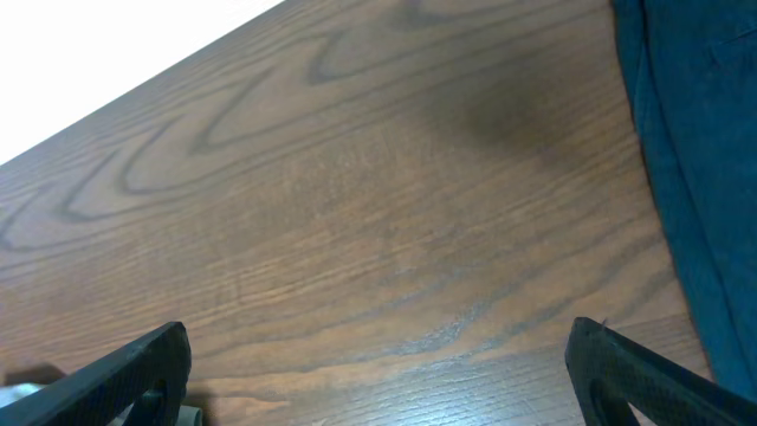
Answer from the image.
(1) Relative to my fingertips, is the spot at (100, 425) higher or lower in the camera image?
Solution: The spot at (100, 425) is lower in the camera image.
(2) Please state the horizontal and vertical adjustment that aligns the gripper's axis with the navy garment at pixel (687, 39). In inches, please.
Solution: Move the gripper 7 inches to the right and 3 inches up.
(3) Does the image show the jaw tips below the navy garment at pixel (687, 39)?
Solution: Yes.
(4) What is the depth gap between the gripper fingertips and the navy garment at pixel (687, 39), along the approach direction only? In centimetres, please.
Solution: The navy garment at pixel (687, 39): 19 centimetres.
